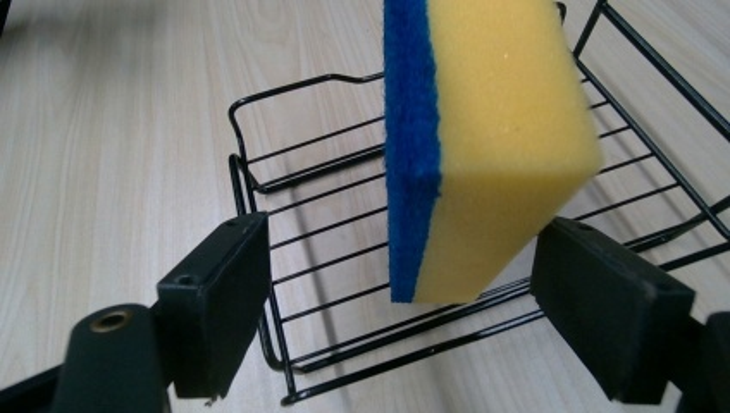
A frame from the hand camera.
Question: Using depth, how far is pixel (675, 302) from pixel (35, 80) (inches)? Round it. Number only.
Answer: 17

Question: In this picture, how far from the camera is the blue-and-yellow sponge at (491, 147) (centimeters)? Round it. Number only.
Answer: 6

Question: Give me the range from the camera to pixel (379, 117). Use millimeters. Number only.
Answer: 248

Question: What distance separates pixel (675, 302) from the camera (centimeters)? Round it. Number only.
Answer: 6

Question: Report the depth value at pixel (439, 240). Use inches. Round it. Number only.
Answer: 4

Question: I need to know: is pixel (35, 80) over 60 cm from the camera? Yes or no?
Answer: no

